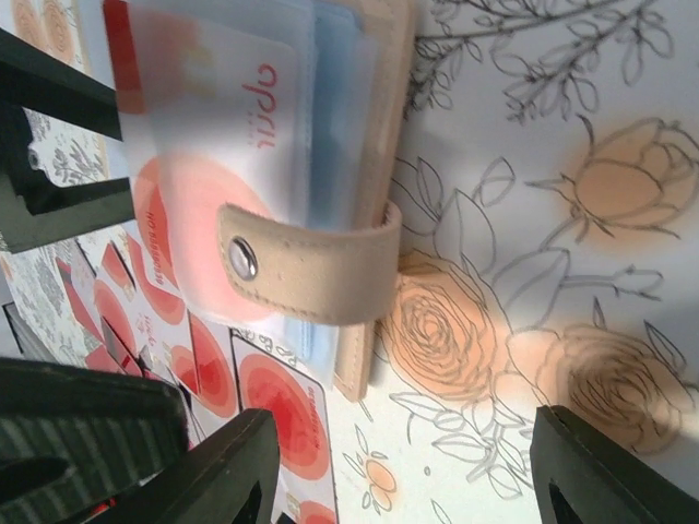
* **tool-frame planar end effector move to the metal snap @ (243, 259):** Left by 37 mm, then up by 29 mm
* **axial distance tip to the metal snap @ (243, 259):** 22 mm
